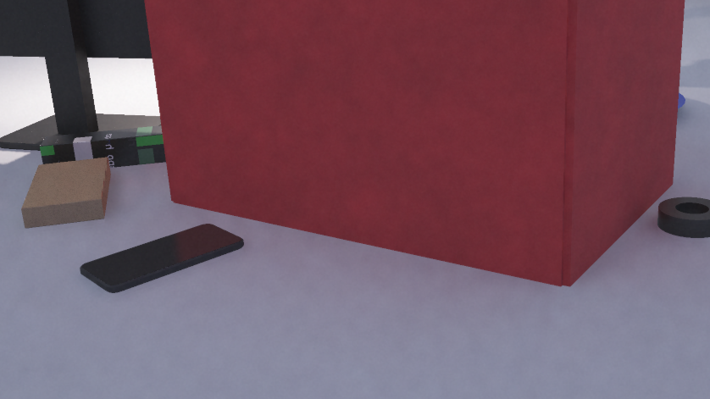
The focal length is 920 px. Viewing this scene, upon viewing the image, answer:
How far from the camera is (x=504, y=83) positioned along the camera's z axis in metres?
0.790

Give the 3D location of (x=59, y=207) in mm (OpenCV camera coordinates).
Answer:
(-333, 10, 1035)

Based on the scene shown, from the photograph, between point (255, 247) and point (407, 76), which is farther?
point (255, 247)

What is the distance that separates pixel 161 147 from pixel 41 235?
0.259m

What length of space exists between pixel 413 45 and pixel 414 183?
0.133 m

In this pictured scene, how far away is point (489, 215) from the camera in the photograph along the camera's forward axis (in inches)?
33.15

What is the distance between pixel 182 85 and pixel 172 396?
1.415 feet

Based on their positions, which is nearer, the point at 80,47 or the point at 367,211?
the point at 367,211

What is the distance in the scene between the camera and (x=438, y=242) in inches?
34.84

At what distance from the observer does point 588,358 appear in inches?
27.78

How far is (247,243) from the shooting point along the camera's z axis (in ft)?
3.143

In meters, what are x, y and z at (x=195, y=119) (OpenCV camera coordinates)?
(-0.178, -0.090, 1.022)

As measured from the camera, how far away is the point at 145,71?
1.812 metres

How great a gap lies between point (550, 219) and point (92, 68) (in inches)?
51.65

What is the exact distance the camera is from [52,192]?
107.1cm

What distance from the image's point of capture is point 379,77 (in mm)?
862

